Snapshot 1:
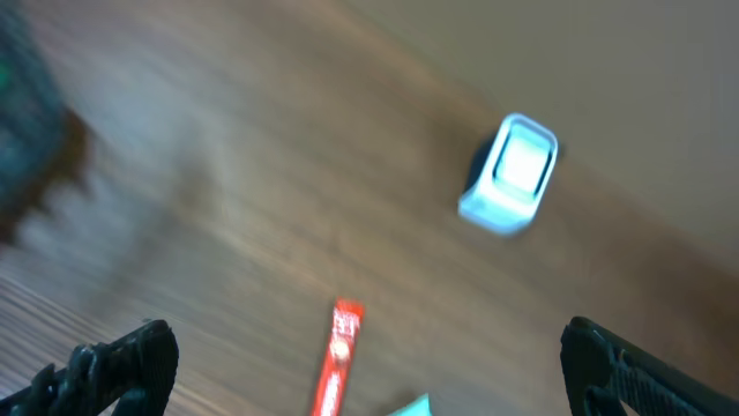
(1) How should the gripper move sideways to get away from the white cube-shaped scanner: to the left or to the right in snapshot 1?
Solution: Left.
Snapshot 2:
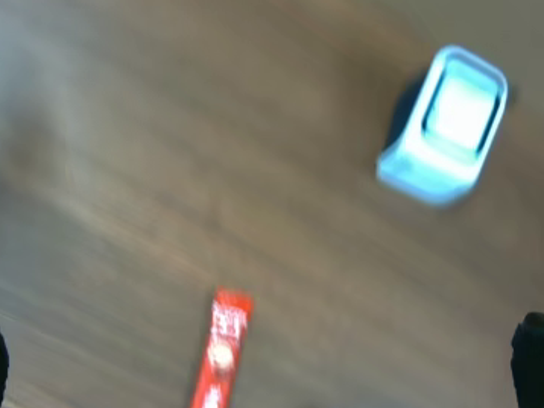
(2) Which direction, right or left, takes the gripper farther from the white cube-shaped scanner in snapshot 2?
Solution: Left.
